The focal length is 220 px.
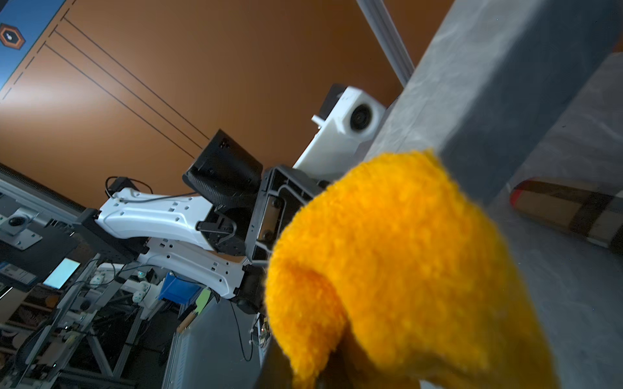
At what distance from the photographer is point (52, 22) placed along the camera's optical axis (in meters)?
0.491

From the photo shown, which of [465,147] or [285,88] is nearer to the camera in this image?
[465,147]

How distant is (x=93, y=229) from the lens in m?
0.328

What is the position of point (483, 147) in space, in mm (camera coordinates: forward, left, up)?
(80, -65, 14)

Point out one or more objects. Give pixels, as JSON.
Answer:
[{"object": "fluffy orange cloth", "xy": [404, 269]}]

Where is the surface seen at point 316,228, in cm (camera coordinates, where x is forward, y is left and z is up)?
(6.0, -0.3, -1.0)

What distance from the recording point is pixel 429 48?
0.310ft

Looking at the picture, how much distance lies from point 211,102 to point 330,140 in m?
0.584

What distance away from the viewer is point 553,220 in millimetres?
282

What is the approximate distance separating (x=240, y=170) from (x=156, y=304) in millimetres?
1430

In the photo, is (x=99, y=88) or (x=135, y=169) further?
(x=135, y=169)

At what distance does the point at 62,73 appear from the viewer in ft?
1.733

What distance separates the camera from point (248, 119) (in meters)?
0.691

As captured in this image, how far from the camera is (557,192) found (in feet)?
0.936

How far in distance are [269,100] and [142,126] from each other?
1.203 ft

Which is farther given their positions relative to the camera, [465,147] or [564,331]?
[564,331]

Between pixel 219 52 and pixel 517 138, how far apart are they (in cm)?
70.3

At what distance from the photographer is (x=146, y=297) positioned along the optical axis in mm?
1233
